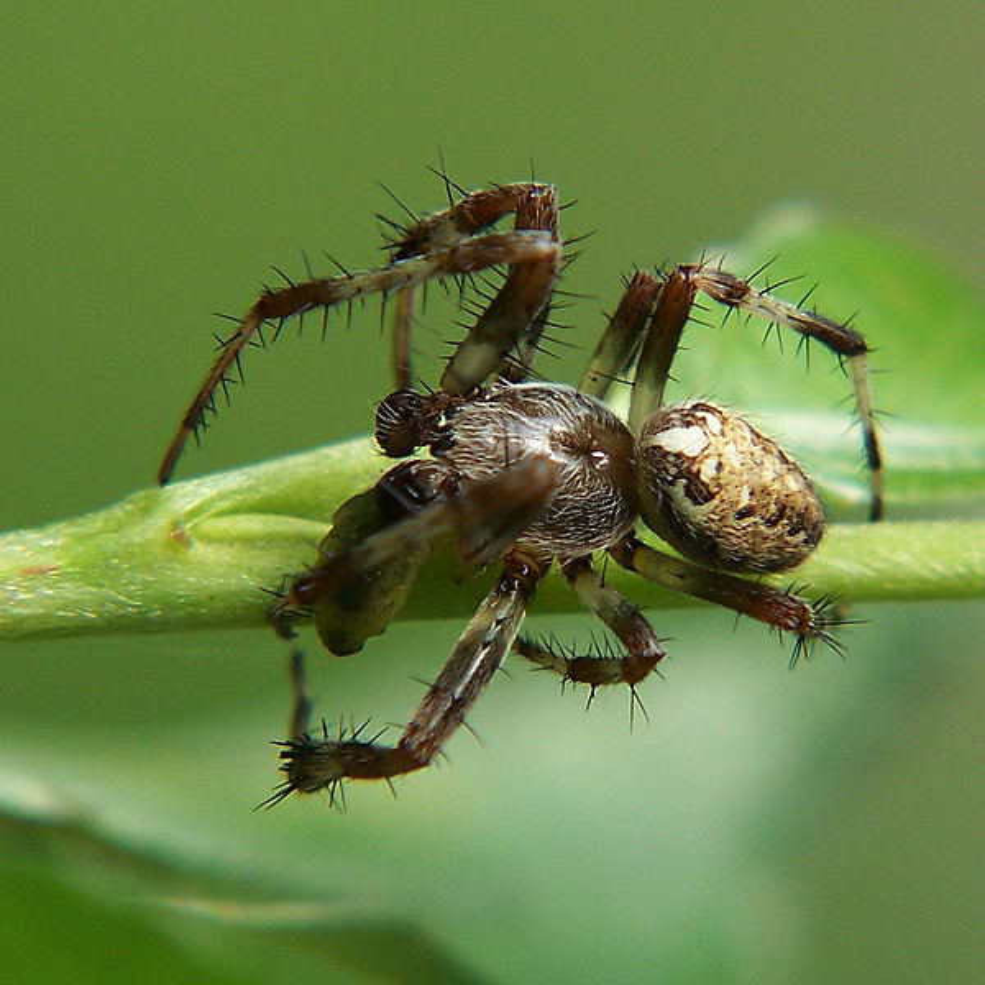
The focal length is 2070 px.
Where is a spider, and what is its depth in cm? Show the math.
Pixel: (539, 475)
Opposite edges: (278, 593), (864, 342)
Apparent span = sqrt((864 - 278)^2 + (593 - 342)^2) = 637 px
Real span ≈ 1.0 cm
Depth = focal length * real span / apparent span = 2070 * 1.0 / 637 = 3.2 cm
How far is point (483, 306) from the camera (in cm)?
3.3
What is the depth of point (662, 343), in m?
0.03
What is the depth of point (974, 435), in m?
0.03
